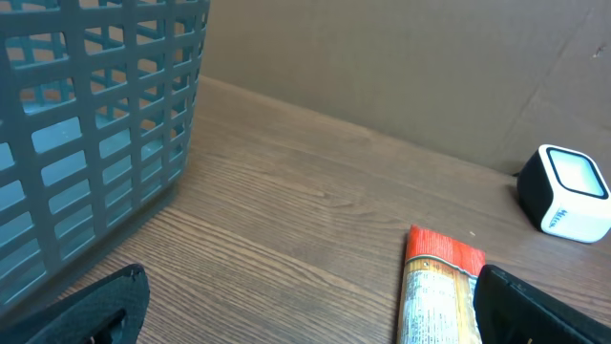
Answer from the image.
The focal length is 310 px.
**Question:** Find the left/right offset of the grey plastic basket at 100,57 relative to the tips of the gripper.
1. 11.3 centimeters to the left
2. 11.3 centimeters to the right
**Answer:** 1

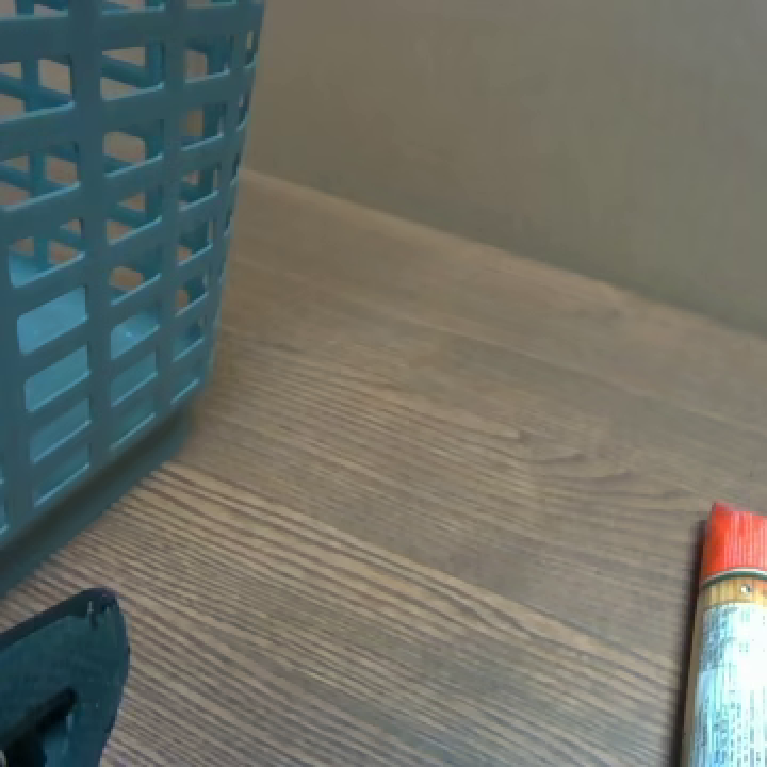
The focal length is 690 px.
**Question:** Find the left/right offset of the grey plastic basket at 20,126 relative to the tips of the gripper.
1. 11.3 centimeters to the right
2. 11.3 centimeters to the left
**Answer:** 2

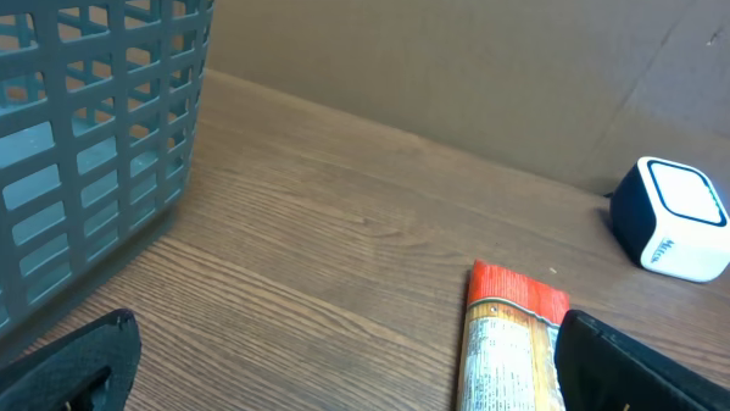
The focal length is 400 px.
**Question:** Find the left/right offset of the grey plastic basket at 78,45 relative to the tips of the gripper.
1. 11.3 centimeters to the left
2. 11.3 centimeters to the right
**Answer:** 1

